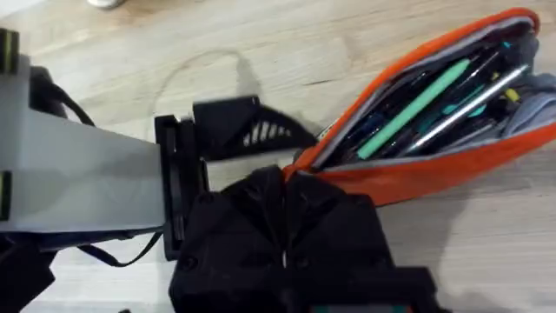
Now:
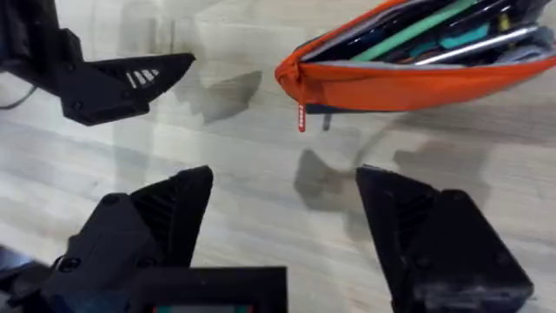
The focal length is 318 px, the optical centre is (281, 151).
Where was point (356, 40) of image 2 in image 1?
[358, 129]
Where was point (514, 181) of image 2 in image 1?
out of view
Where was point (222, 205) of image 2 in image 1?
out of view
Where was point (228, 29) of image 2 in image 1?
hidden
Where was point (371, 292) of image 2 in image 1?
out of view
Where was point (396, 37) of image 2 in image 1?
[399, 118]
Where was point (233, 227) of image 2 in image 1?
out of view
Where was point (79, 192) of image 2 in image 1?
out of view
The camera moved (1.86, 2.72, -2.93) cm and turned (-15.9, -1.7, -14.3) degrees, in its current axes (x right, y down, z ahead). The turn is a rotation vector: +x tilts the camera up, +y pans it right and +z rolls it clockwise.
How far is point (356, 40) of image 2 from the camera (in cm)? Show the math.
Match in image 1: (358, 129)
Lens distortion: small
Without the rotation = (358, 129) rotated by (15.9, 1.7, 14.3) degrees = (387, 59)
Shift in x = 387 - 356 = 31 px
Pixels from centre = 387 - 281 = 106 px
Depth = (focal length * move right - pixels from centre * move ahead) / shift = (318 * 1.86 - 106 * (-2.93)) / 31 = (591.48 - (-310.58)) / 31 = 902.06 / 31 = 29.1 cm
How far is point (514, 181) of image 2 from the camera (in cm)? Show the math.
Match in image 1: out of view, so can't triangulate
Depth by eye ~ 29.7 cm
